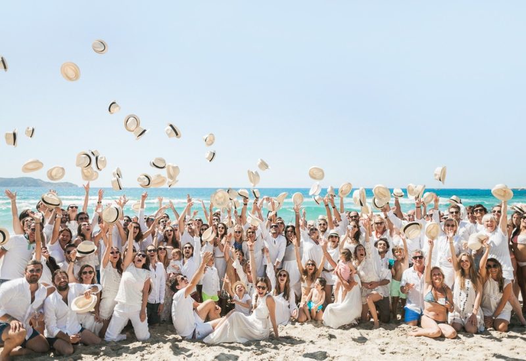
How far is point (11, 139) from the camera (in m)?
7.49
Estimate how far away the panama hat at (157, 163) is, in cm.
843.8
